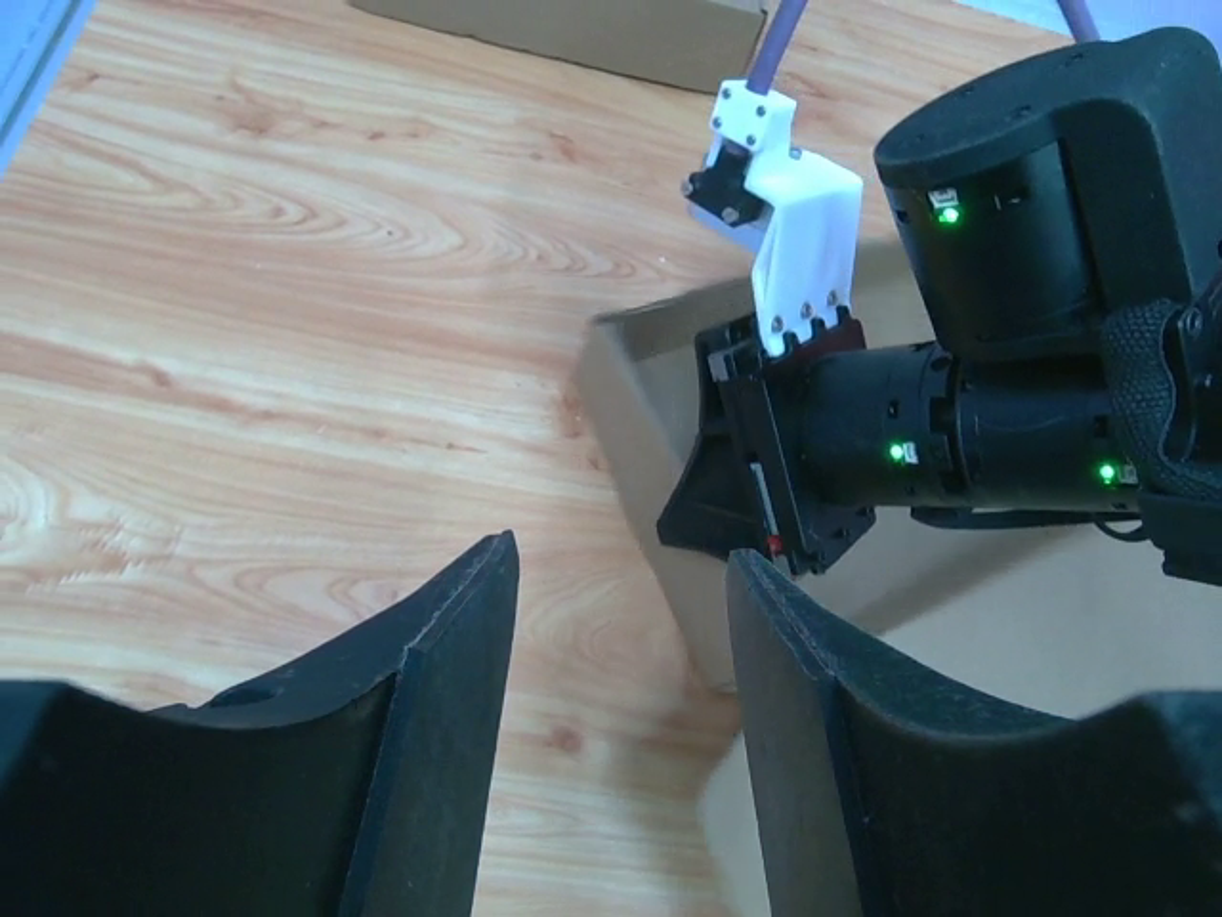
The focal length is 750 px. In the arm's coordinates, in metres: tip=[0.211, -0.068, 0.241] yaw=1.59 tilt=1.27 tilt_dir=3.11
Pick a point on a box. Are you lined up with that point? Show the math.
Box: at (676, 42)
Spot straight below the gripper: (530, 679)
Error right in the picture ≈ 0.059 m
Error up in the picture ≈ 0.389 m
Picture right, in the arm's axes = (cos(yaw), sin(yaw)) = (cos(1.59), sin(1.59)) = (-0.019, 1.000)
Picture up, in the arm's axes = (-sin(yaw), cos(yaw)) = (-1.000, -0.019)
Move = error right × picture right + error up × picture up = 0.059 × (-0.019, 1.000) + 0.389 × (-1.000, -0.019) = (-0.390, 0.052) m
Target = tip + move = (0.211, -0.068) + (-0.390, 0.052) = (-0.179, -0.016) m
Distance to move = √((-0.390)² + 0.052²) = 0.393 m
Lined up (within 0.02 m)? 0.393 ≥ 0.02, so no
